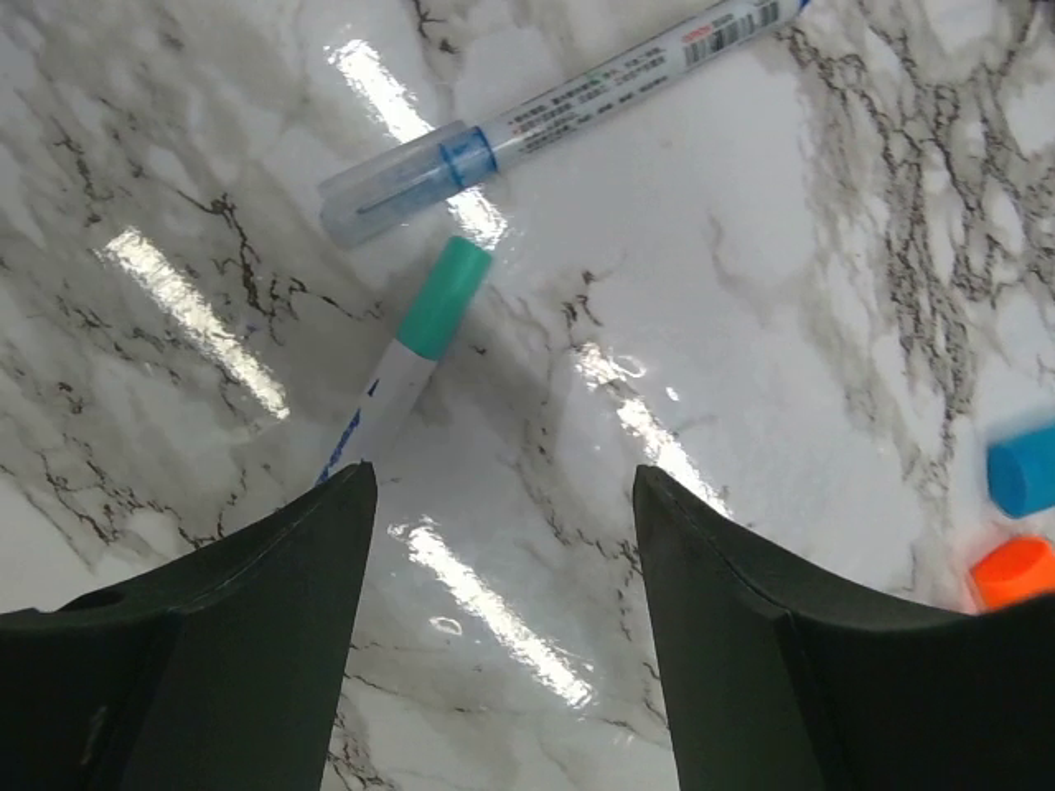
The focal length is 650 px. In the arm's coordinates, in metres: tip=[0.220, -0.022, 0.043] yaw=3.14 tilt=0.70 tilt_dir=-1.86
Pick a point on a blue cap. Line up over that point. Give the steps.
Blue cap: pixel (1019, 462)
Going straight down, the gripper lands at: (483, 449)
Offset right in the picture ≈ 0.168 m
Offset up in the picture ≈ -0.012 m
Picture right, in the arm's axes = (cos(yaw), sin(yaw)) = (cos(3.14), sin(3.14)) = (-1.000, 0.002)
Picture up, in the arm's axes = (-sin(yaw), cos(yaw)) = (-0.002, -1.000)
Move = offset right * picture right + offset up * picture up = 0.168 * (-1.000, 0.002) + (-0.012) * (-0.002, -1.000) = (-0.168, 0.012) m
New position = tip + move = (0.220, -0.022) + (-0.168, 0.012) = (0.052, -0.010) m
Distance to move = sqrt((-0.168)^2 + 0.012^2) = 0.168 m
Lined up already (within 0.02 m)? 0.168 >= 0.02, so no
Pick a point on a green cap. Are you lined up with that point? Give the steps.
Green cap: pixel (431, 325)
Going straight down, the gripper lands at: (483, 449)
Offset right in the picture ≈ -0.014 m
Offset up in the picture ≈ 0.035 m
Picture right, in the arm's axes = (cos(yaw), sin(yaw)) = (cos(3.14), sin(3.14)) = (-1.000, 0.002)
Picture up, in the arm's axes = (-sin(yaw), cos(yaw)) = (-0.002, -1.000)
Move = offset right * picture right + offset up * picture up = -0.014 * (-1.000, 0.002) + 0.035 * (-0.002, -1.000) = (0.014, -0.035) m
New position = tip + move = (0.220, -0.022) + (0.014, -0.035) = (0.234, -0.057) m
Distance to move = sqrt(0.014^2 + (-0.035)^2) = 0.038 m
Lined up (within 0.02 m)? 0.038 >= 0.02, so no
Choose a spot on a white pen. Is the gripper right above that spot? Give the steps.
White pen: pixel (386, 402)
Going straight down, the gripper lands at: (483, 449)
Offset right in the picture ≈ -0.025 m
Offset up in the picture ≈ 0.015 m
Picture right, in the arm's axes = (cos(yaw), sin(yaw)) = (cos(3.14), sin(3.14)) = (-1.000, 0.002)
Picture up, in the arm's axes = (-sin(yaw), cos(yaw)) = (-0.002, -1.000)
Move = offset right * picture right + offset up * picture up = -0.025 * (-1.000, 0.002) + 0.015 * (-0.002, -1.000) = (0.025, -0.015) m
New position = tip + move = (0.220, -0.022) + (0.025, -0.015) = (0.245, -0.037) m
Distance to move = sqrt(0.025^2 + (-0.015)^2) = 0.029 m
Lined up (within 0.02 m)? 0.029 >= 0.02, so no
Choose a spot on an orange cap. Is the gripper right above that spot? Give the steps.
Orange cap: pixel (1016, 572)
Going straight down, the gripper lands at: (483, 449)
Offset right in the picture ≈ 0.174 m
Offset up in the picture ≈ -0.051 m
Picture right, in the arm's axes = (cos(yaw), sin(yaw)) = (cos(3.14), sin(3.14)) = (-1.000, 0.002)
Picture up, in the arm's axes = (-sin(yaw), cos(yaw)) = (-0.002, -1.000)
Move = offset right * picture right + offset up * picture up = 0.174 * (-1.000, 0.002) + (-0.051) * (-0.002, -1.000) = (-0.174, 0.051) m
New position = tip + move = (0.220, -0.022) + (-0.174, 0.051) = (0.046, 0.029) m
Distance to move = sqrt((-0.174)^2 + 0.051^2) = 0.181 m
Lined up (within 0.02 m)? 0.181 >= 0.02, so no
